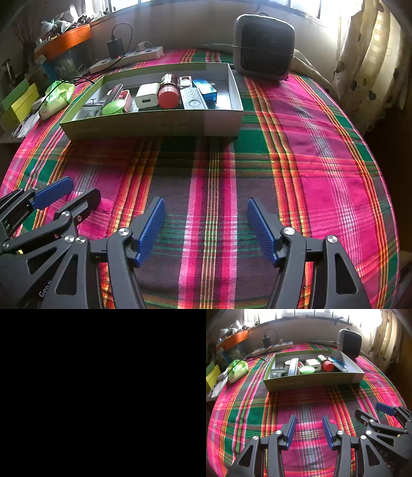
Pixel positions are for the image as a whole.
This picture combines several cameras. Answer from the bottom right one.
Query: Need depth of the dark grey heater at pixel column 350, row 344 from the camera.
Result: approx. 0.247 m
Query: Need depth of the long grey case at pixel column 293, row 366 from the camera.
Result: approx. 0.182 m
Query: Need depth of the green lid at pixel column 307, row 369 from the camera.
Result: approx. 0.159 m
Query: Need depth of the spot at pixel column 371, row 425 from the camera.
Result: approx. 0.074 m
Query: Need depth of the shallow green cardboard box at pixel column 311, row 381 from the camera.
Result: approx. 0.159 m
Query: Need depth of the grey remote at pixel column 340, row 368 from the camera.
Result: approx. 0.187 m
